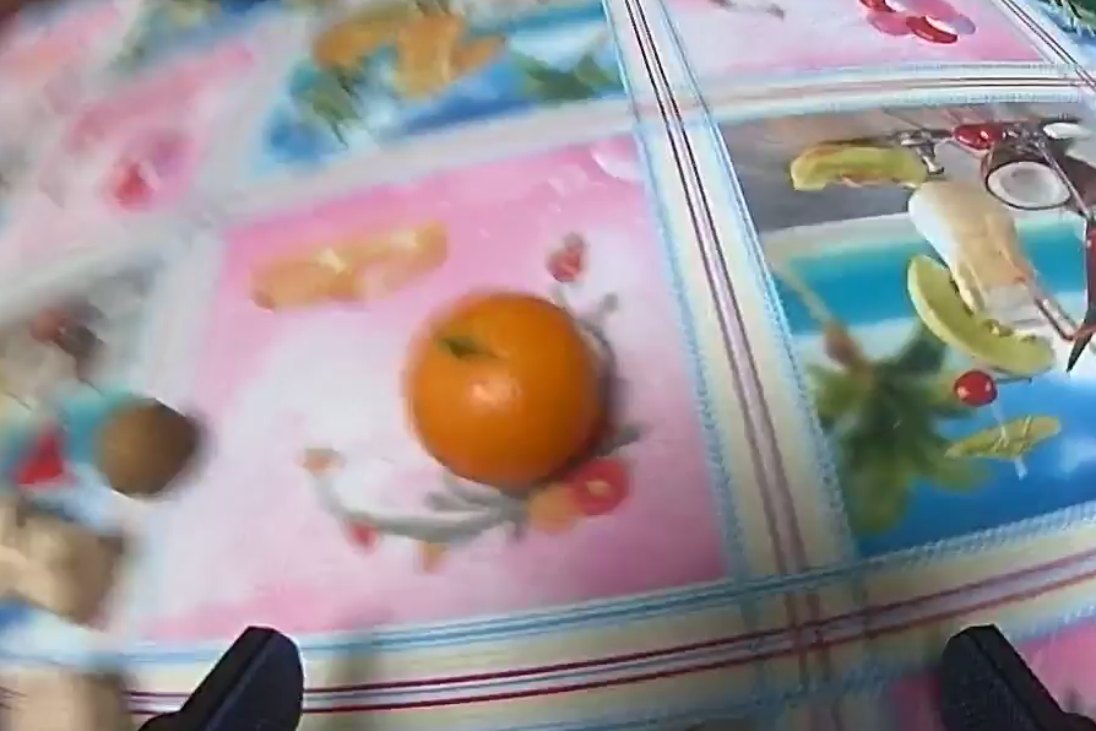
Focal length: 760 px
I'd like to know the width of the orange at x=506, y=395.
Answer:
Roughly 3.6 centimetres.
